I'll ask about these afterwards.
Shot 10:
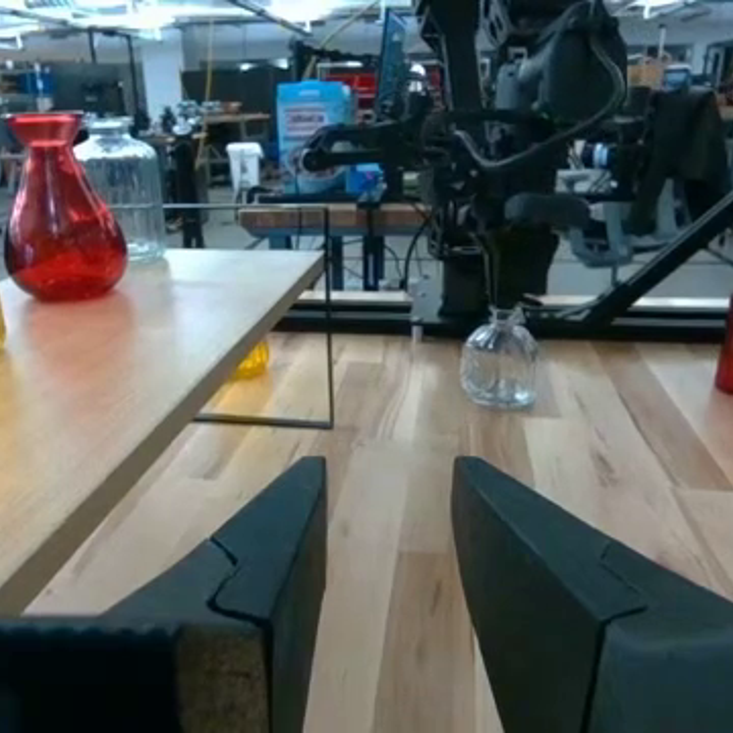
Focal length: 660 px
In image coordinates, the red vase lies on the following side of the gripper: left.
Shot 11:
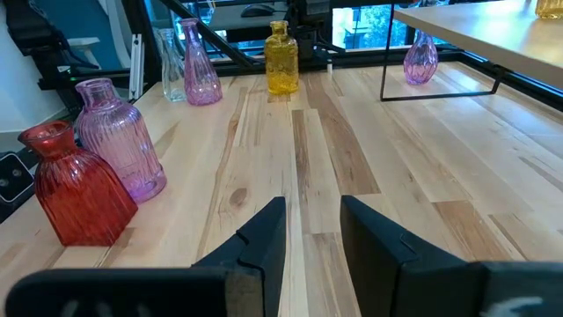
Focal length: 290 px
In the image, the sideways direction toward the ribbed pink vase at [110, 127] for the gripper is left.
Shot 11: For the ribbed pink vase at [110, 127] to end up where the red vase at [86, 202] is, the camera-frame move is 0.6 cm left, 6.9 cm down and 2.5 cm back.
